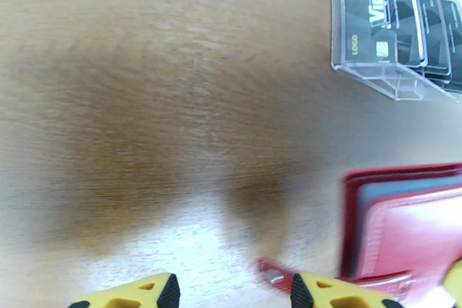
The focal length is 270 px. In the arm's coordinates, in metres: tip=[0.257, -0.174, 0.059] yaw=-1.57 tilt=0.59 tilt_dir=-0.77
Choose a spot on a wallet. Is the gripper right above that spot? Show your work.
Wallet: pixel (410, 249)
Where the gripper would land: (204, 235)
Offset right in the image ≈ 0.064 m
Offset up in the image ≈ 0.006 m (as if seen from straight overhead; perspective puts the point's pixel below the landing spot)
Image right, in the arm's axes = (cos(yaw), sin(yaw)) = (cos(-1.57), sin(-1.57)) = (0.001, -1.000)
Image up, in the arm's axes = (-sin(yaw), cos(yaw)) = (1.000, 0.001)
Move = offset right · image right + offset up · image up = 0.064 · (0.001, -1.000) + 0.006 · (1.000, 0.001) = (0.006, -0.064) m
Target = tip + move = (0.257, -0.174) + (0.006, -0.064) = (0.263, -0.238) m
Length of the move = √(0.006² + (-0.064)²) = 0.064 m
Lined up (within 0.02 m)? 0.064 ≥ 0.02, so no
